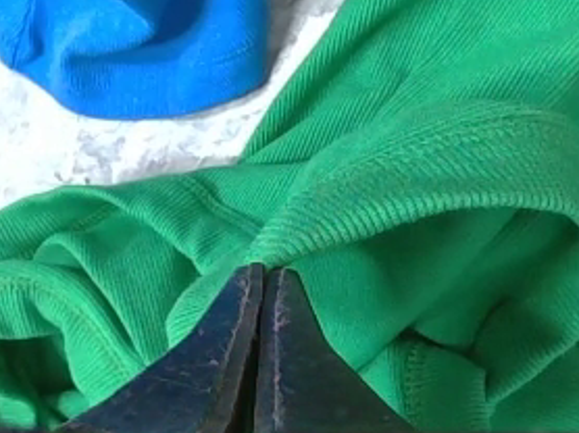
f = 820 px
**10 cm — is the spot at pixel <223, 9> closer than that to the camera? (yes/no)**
No.

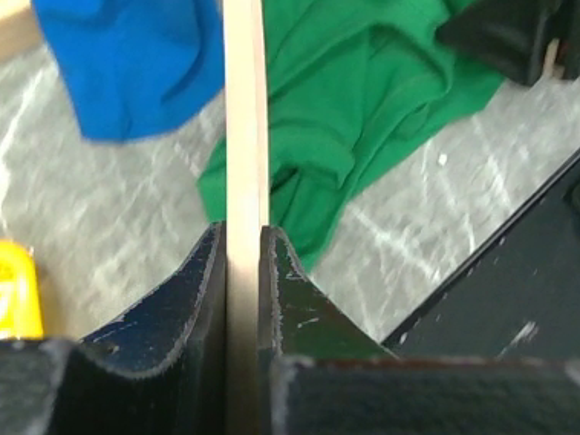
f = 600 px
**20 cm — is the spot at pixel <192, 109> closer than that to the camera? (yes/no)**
No.

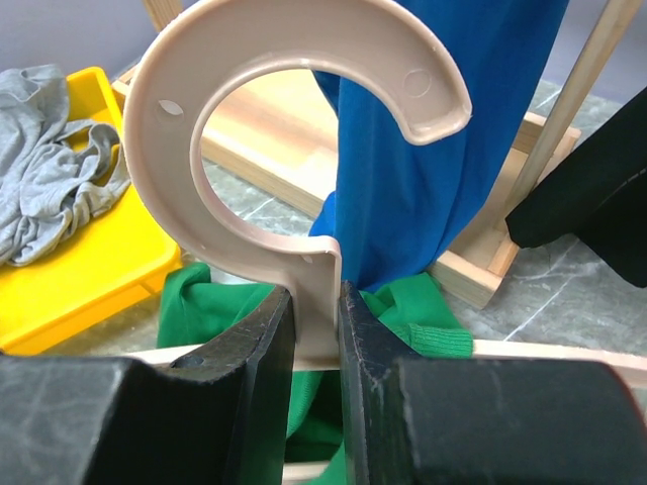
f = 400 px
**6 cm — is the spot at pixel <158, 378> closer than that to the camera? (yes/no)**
Yes.

